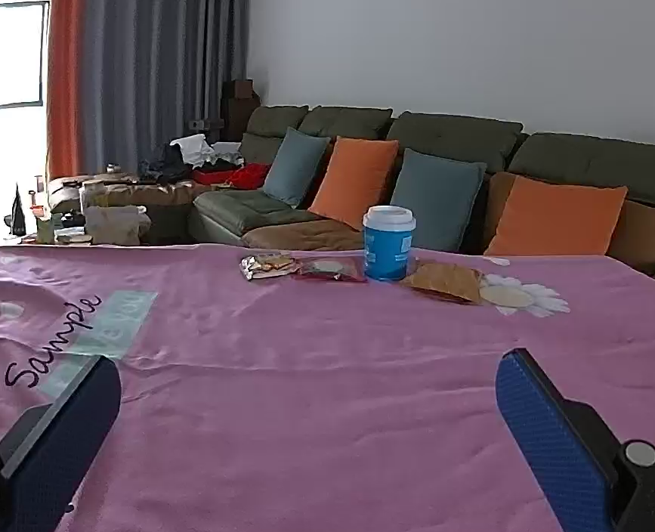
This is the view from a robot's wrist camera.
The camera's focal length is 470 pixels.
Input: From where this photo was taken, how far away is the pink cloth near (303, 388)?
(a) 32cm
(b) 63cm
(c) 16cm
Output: (a)
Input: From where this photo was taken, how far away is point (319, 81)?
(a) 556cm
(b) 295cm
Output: (b)
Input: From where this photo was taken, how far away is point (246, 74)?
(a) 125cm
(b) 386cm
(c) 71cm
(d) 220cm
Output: (b)
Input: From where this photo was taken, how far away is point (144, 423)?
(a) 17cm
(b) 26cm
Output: (b)
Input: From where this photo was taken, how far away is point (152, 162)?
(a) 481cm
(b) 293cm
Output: (b)
